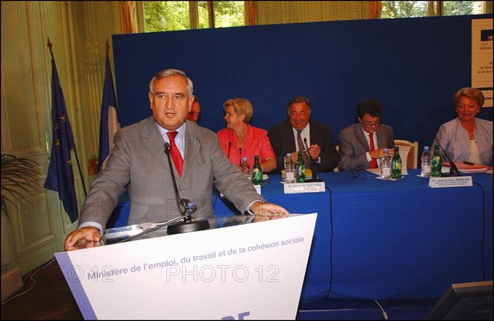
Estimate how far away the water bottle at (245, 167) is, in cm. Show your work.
Edge pixels: (243, 157), (249, 180)
Actual span parallel to the image plane ≈ 17.7 cm
Span in pixels = √((249 − 243)² + (180 − 157)²) = 24 px
Focal length ≈ 380 px
Depth = focal length × actual span ÷ span in pixels = 380 × 17.7 ÷ 24 = 280.2 cm
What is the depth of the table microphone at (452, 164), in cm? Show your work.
Edge pixels: (434, 136), (458, 175)
Actual span parallel to the image plane ≈ 30.6 cm
Span in pixels = √((458 − 434)² + (175 − 136)²) = 46 px
Depth = focal length × actual span ÷ span in pixels = 380 × 30.6 ÷ 46 = 252.8 cm
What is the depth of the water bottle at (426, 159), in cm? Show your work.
Edge pixels: (426, 145), (425, 177)
Actual span parallel to the image plane ≈ 23.0 cm
Span in pixels = √((426 − 425)² + (177 − 145)²) = 32 px
Depth = focal length × actual span ÷ span in pixels = 380 × 23.0 ÷ 32 = 273.1 cm
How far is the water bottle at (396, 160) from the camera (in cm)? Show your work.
Edge pixels: (396, 146), (396, 179)
Actual span parallel to the image plane ≈ 23.3 cm
Span in pixels = 179 − 146 = 33 px
Depth = focal length × actual span ÷ span in pixels = 380 × 23.3 ÷ 33 = 268.3 cm
